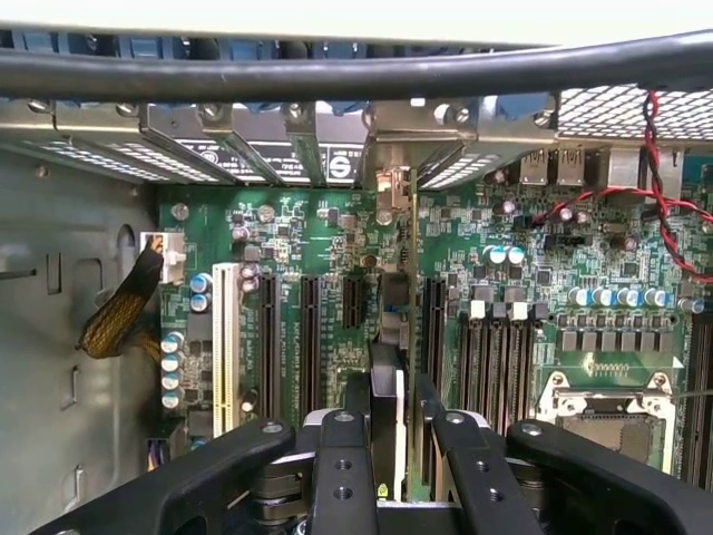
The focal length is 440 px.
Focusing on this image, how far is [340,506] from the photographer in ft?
0.242

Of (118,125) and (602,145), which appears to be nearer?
(118,125)

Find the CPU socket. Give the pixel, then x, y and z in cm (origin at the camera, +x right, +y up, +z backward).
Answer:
(607, 391), at (12.9, -6.1, -22.2)

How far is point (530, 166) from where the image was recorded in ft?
0.666

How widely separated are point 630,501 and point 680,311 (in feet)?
0.628

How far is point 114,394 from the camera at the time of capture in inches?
7.47

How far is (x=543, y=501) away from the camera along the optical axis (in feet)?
0.321

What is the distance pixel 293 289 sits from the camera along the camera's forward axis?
0.718ft

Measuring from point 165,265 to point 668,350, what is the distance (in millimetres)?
251

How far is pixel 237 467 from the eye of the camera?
0.090 m

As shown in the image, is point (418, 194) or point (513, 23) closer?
point (513, 23)

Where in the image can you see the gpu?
[387, 378]

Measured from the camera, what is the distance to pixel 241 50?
0.088 m

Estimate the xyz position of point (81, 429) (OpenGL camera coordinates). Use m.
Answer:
(-0.105, -0.060, -0.167)

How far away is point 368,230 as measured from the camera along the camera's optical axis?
0.717 feet

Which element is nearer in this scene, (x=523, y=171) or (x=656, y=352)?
(x=523, y=171)

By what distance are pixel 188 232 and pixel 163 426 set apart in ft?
0.309

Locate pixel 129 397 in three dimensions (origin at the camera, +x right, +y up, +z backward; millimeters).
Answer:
(-105, -58, -202)

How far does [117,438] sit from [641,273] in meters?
0.266
